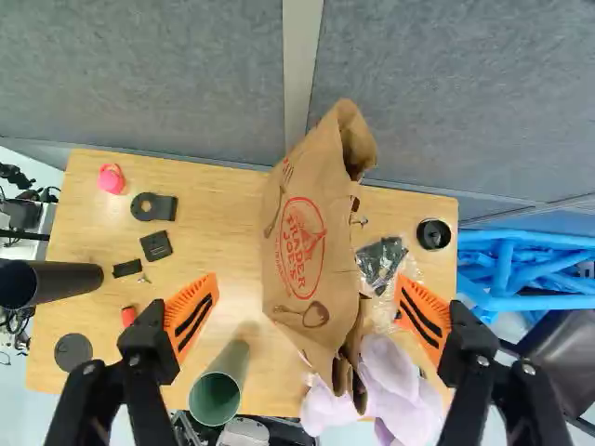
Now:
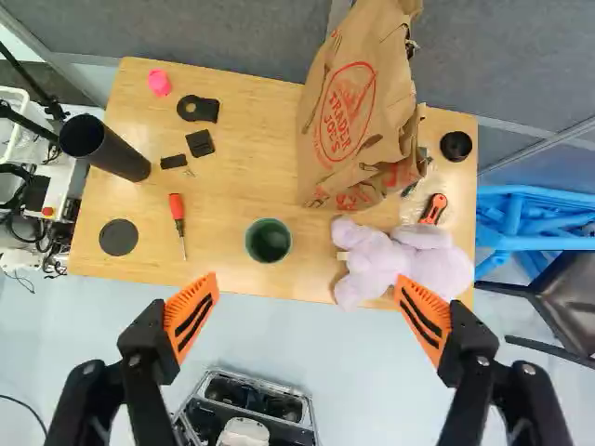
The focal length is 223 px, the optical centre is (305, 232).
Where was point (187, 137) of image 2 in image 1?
[141, 240]
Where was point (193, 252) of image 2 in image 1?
hidden
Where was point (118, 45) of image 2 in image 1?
[66, 135]
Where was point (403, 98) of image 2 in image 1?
[348, 287]
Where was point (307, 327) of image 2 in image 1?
hidden
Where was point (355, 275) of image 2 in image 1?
[318, 414]
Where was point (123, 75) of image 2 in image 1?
[72, 170]
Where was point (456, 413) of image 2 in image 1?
on the gripper
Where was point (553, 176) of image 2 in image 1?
[545, 225]
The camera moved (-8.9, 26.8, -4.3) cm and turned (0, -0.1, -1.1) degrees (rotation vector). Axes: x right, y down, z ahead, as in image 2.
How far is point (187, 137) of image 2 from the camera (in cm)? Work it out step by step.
In image 1: (141, 240)
Lens distortion: small
With the camera's turn undone = (141, 240) rotated by (0, 0.1, 1.1) degrees = (141, 237)
Disparity in y = 237 - 137 = 100 px
Pixels from centre = 237 - 232 = 5 px
Depth = (focal length × move down - pixels from centre × move ahead) / disparity = (223 × 26.8 - 5 × (-4.3)) / 100 = (5976.4 - (-21.5)) / 100 = 5997.9 / 100 = 60.0 cm
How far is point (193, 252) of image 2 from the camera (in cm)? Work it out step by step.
In image 1: hidden, so can't triangulate
Depth ≈ 56.9 cm
